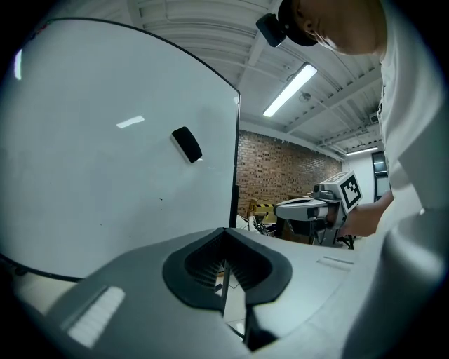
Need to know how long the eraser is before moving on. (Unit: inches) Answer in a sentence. I'd say 4.5 inches.
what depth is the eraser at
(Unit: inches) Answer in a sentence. The depth is 12.0 inches.
